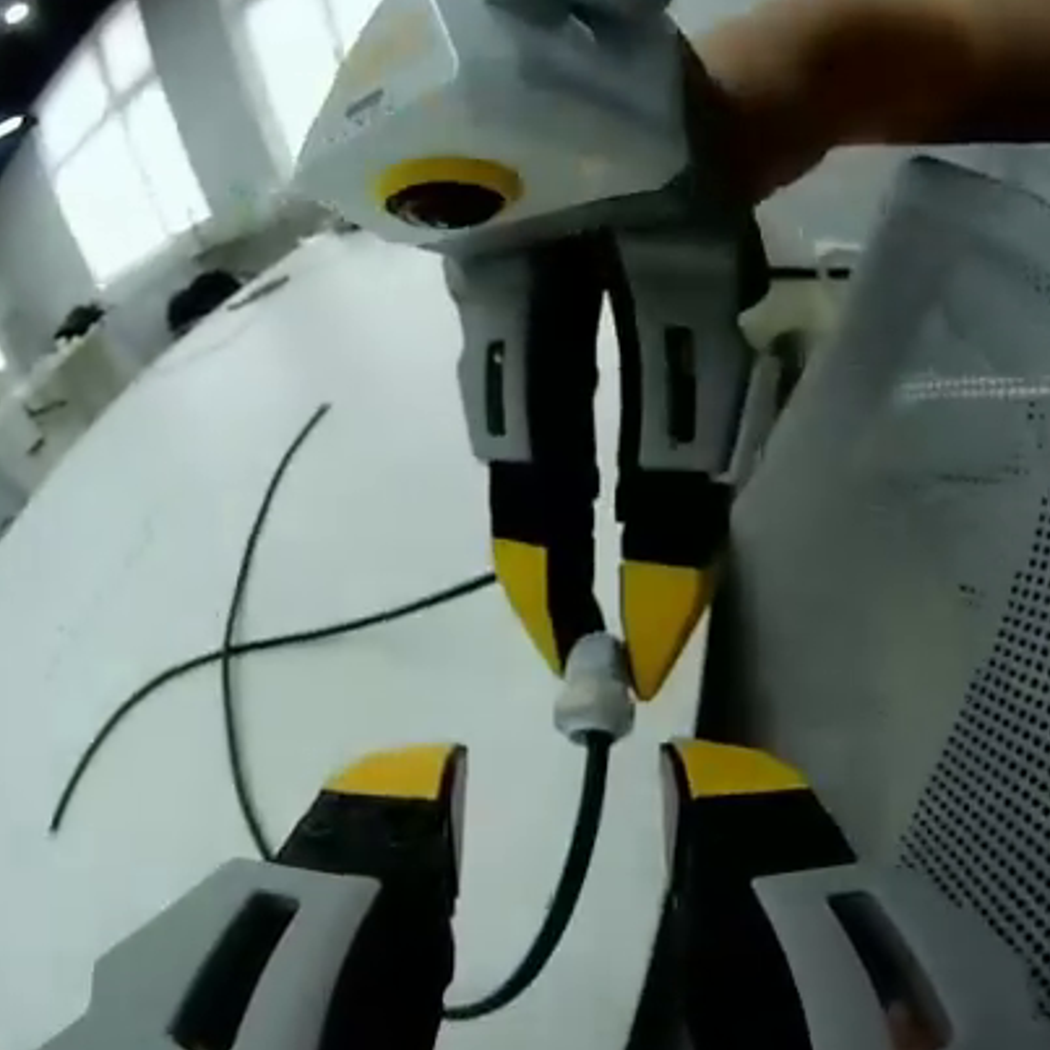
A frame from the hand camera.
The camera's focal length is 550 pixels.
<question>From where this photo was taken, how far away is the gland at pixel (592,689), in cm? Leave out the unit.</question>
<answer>13.3</answer>
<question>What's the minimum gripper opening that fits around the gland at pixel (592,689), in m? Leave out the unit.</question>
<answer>0.018</answer>
